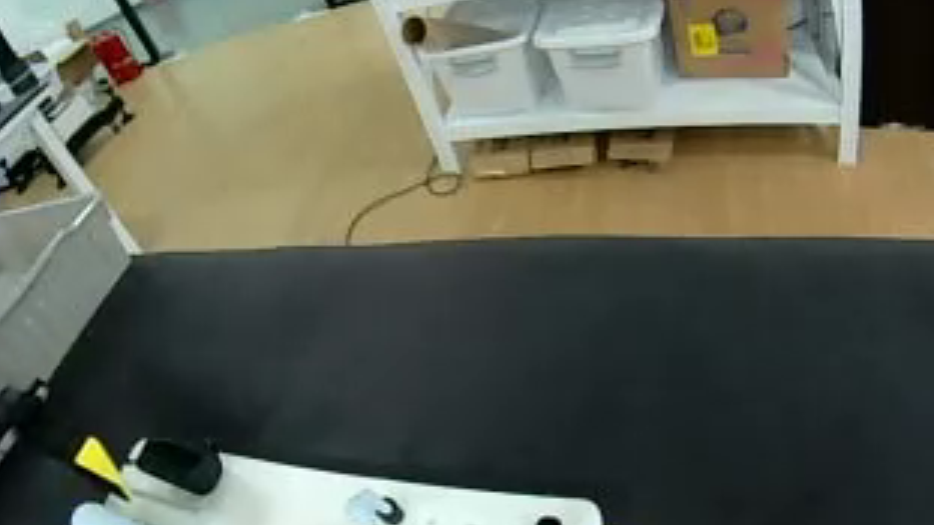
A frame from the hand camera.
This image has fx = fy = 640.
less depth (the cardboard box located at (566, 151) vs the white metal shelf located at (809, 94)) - The white metal shelf
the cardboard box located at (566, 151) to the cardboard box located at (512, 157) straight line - 16.4 centimeters
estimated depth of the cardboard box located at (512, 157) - 173.9 centimeters
